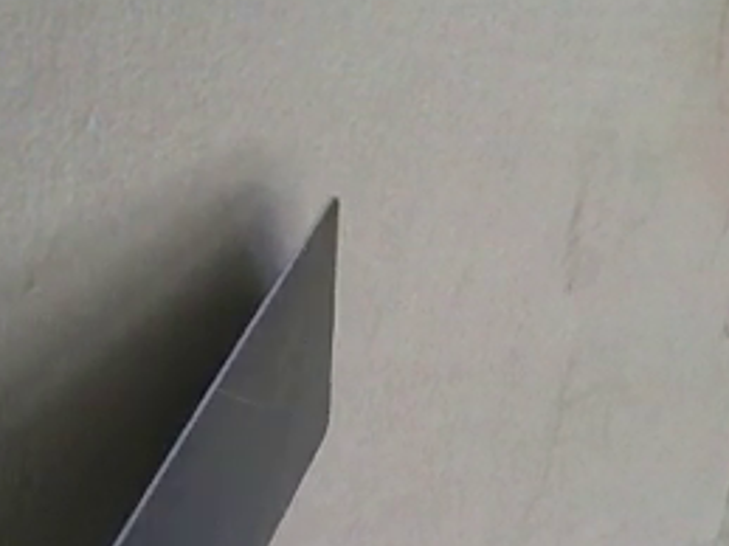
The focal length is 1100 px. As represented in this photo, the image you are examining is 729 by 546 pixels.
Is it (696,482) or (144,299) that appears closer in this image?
(144,299)

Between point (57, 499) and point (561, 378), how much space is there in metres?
0.153

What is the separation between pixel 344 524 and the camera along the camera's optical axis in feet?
0.721

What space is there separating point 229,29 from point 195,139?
0.056ft

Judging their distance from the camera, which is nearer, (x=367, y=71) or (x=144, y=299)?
(x=144, y=299)

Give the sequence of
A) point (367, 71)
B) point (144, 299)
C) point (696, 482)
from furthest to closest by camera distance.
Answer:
point (696, 482)
point (367, 71)
point (144, 299)

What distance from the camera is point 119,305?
0.164 metres

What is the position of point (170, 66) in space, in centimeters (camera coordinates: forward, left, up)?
(16.4, 2.9, 3.0)

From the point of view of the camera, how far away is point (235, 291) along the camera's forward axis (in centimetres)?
18.3

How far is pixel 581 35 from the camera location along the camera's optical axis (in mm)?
255

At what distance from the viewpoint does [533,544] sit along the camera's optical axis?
286 mm

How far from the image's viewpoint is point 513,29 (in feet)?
0.765

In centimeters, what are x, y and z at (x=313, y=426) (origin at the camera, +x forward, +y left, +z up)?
(19.7, 0.9, -2.8)

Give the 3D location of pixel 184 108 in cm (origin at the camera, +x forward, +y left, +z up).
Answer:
(16.8, 2.7, 2.5)

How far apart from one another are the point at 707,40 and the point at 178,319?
185 mm

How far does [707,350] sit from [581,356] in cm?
7.9

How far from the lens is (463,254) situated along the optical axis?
0.771ft

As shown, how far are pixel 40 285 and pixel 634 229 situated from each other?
7.15 inches

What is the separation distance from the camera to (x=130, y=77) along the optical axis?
0.522 feet

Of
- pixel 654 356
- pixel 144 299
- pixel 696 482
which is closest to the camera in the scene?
pixel 144 299

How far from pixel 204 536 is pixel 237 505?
0.012m

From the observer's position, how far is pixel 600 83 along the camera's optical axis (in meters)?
0.265
